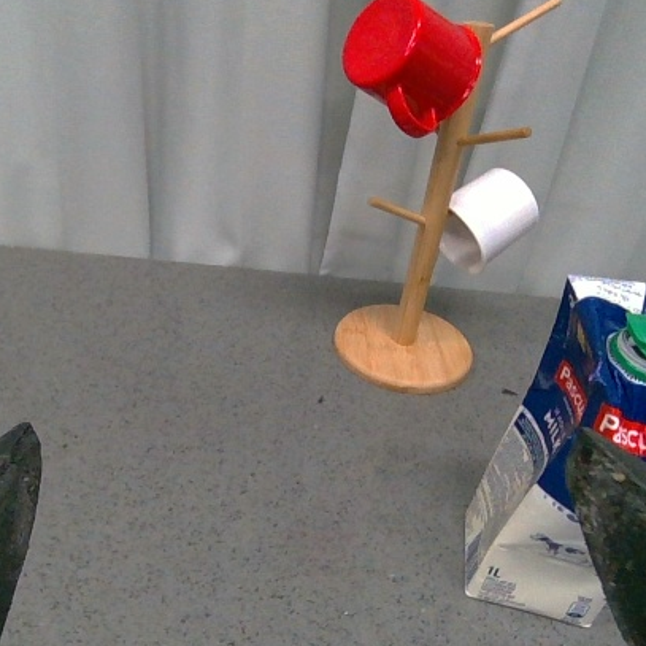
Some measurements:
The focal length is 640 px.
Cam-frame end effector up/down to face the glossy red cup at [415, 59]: Up
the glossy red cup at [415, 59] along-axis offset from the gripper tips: 35.2 cm
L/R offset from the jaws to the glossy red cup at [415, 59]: 10.2 cm to the right
